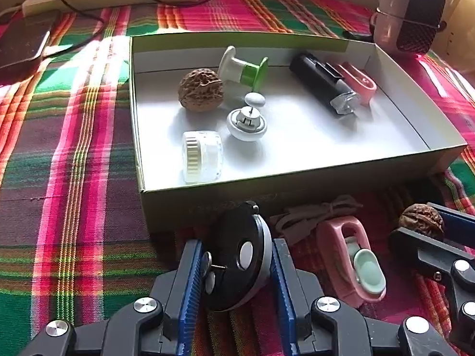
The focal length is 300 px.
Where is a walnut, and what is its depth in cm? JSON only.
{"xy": [200, 89], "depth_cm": 18.4}
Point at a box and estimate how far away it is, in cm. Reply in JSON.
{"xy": [313, 155], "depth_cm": 19.4}
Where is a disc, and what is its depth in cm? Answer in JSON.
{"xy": [238, 241], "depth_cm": 11.6}
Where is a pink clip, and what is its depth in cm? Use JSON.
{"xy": [353, 76], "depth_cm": 24.0}
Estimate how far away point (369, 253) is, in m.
0.127
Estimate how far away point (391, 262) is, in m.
0.150
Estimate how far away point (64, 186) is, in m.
0.152
